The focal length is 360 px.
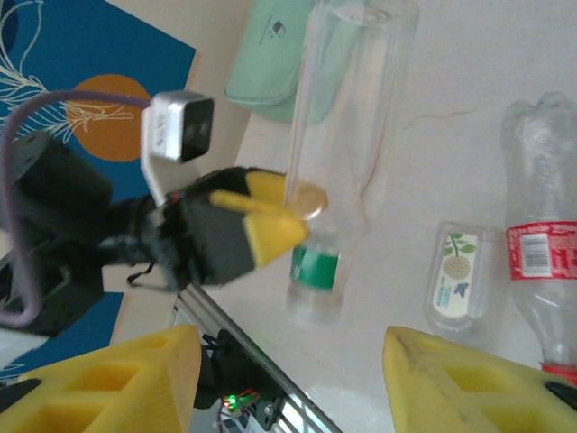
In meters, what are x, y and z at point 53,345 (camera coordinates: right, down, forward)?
(-0.457, 0.254, 0.688)

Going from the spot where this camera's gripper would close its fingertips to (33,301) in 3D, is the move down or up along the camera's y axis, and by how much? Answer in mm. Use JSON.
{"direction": "down", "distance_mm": 29}

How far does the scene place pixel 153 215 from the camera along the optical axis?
0.744ft

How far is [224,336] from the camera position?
0.651 metres

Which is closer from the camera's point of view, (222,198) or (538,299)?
(222,198)

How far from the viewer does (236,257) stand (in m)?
0.217

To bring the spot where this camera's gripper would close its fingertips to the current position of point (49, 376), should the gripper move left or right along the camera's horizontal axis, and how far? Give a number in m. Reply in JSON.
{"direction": "left", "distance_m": 0.045}

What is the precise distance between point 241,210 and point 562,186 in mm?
260

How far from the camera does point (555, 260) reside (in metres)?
0.266

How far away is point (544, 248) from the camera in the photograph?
27.3 centimetres

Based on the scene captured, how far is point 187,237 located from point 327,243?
0.294 feet

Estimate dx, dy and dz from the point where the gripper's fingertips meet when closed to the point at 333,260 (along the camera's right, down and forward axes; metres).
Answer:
(0.028, -0.006, 0.129)

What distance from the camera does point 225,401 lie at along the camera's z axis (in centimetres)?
60.3

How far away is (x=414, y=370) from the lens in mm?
78

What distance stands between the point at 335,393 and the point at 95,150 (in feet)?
1.916

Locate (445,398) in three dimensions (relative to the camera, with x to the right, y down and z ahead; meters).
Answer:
(0.029, 0.033, 0.063)

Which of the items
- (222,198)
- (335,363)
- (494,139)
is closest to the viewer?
(222,198)

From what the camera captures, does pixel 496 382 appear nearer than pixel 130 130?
Yes

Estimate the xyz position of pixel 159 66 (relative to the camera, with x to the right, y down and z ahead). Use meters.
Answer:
(-0.248, -0.292, 0.685)

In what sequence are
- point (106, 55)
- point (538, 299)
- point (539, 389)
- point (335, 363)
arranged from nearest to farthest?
1. point (539, 389)
2. point (538, 299)
3. point (335, 363)
4. point (106, 55)

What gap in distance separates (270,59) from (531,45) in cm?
36.1

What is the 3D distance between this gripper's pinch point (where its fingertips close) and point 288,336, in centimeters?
47.5

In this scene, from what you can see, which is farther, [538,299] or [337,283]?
[538,299]

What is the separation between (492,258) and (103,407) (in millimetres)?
332

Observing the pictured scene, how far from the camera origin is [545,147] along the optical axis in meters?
0.293

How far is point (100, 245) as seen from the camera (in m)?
0.276

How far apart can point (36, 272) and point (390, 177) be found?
1.284 feet
